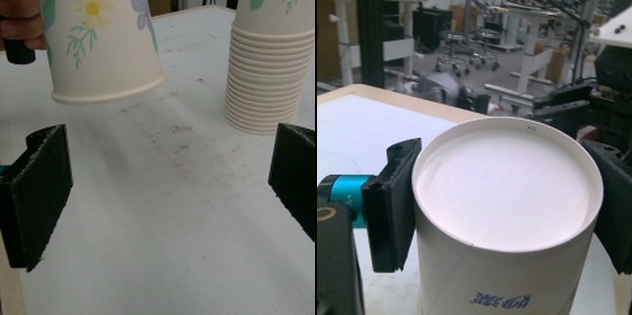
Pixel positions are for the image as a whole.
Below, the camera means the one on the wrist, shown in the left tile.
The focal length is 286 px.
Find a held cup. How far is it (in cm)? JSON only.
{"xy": [100, 45], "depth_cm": 13.8}
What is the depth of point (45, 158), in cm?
9.1
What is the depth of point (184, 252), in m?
0.191
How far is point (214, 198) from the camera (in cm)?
22.4
